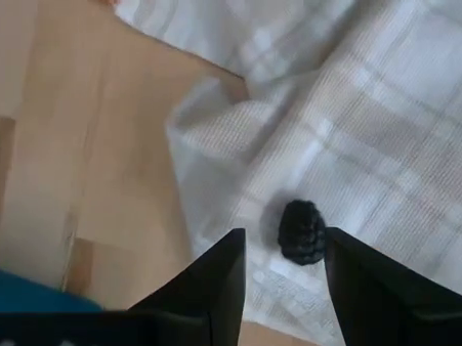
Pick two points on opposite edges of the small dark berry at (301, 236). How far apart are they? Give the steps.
Physical span: about 2.8 cm
Edge pixels: (300, 264), (303, 201)
Span in pixels = sqrt((303 - 300)^2 + (264 - 201)^2) = 63 px
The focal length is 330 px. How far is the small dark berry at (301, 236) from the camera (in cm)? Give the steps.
Distance = focal length * physical span / span in pixels = 330 * 2.8 / 63 = 14.7 cm
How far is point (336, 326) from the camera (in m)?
0.16
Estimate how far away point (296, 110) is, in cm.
14.7
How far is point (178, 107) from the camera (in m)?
0.15
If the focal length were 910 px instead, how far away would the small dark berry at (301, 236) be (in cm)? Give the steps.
Distance = focal length * physical span / span in pixels = 910 * 2.8 / 63 = 40.4 cm
